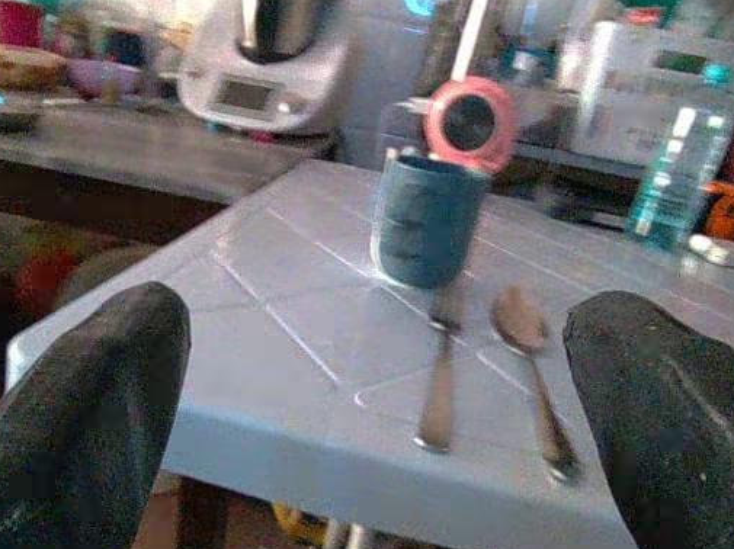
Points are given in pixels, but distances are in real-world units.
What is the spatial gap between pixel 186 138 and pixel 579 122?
58.4 cm

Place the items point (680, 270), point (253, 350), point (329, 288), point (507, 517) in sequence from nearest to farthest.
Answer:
point (507, 517), point (253, 350), point (329, 288), point (680, 270)

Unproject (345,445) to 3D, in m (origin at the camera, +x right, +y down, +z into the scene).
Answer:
(-0.009, 0.069, 0.236)

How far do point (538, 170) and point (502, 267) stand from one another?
0.45 meters

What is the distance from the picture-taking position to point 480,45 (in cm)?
89.5

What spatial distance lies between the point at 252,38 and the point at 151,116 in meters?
0.22

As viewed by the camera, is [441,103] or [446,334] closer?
[446,334]

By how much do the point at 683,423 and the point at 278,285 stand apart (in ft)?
1.12

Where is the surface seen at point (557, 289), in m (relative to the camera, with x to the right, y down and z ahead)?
(0.156, 0.013, 0.494)

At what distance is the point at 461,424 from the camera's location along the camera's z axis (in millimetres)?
262

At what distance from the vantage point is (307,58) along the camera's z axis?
1.01 meters

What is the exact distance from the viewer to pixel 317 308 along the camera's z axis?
0.37 meters

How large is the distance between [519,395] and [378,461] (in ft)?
0.33

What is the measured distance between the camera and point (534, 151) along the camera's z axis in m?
0.90

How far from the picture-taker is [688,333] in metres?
0.08

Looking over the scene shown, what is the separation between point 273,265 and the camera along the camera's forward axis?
0.43m

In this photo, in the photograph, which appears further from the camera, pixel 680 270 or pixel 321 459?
pixel 680 270

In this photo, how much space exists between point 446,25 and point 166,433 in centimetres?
107.3

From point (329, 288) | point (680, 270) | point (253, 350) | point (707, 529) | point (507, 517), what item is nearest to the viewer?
point (707, 529)

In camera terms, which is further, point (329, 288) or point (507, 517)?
point (329, 288)

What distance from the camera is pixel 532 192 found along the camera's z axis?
92.7 cm

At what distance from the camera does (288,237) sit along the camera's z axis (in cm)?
50.7

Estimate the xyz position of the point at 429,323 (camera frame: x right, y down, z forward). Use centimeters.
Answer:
(3.9, 3.1, 37.4)
